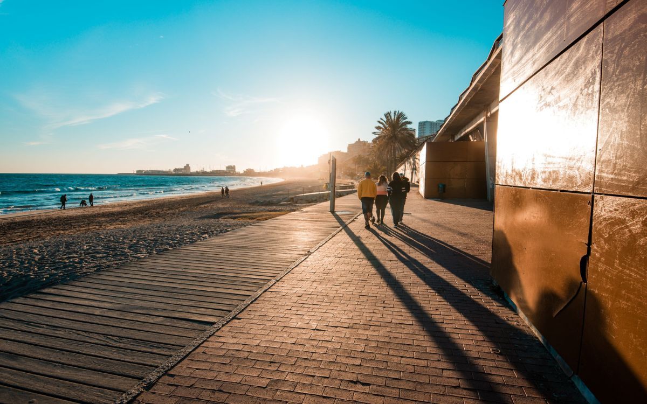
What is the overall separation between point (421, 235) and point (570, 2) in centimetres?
648

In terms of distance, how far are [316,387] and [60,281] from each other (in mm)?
4990

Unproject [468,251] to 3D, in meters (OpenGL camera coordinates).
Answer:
(3.21, -1.10, -6.57)

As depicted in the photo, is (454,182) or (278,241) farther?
(454,182)

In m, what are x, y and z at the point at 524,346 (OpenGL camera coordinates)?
(1.97, -1.41, -2.91)

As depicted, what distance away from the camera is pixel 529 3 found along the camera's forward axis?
3287 millimetres

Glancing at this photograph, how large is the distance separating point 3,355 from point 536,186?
546 centimetres

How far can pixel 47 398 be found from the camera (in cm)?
231

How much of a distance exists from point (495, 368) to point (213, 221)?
39.5 ft

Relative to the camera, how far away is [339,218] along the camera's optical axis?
38.3ft

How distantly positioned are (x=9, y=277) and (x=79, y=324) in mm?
3507

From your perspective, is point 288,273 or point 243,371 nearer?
point 243,371

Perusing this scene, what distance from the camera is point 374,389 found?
7.73 feet

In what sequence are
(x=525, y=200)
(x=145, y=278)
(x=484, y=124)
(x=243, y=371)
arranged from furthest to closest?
(x=484, y=124) → (x=145, y=278) → (x=525, y=200) → (x=243, y=371)

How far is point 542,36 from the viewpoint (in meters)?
2.94

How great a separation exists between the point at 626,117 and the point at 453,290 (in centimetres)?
318

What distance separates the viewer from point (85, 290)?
14.8 feet

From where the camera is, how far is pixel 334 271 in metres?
5.28

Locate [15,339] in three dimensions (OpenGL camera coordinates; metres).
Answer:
(-3.26, -1.45, -3.15)

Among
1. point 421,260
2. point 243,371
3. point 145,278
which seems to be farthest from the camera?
point 421,260

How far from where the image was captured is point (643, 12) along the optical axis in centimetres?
168

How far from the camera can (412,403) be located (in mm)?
2203

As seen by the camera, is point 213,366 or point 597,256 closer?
point 597,256
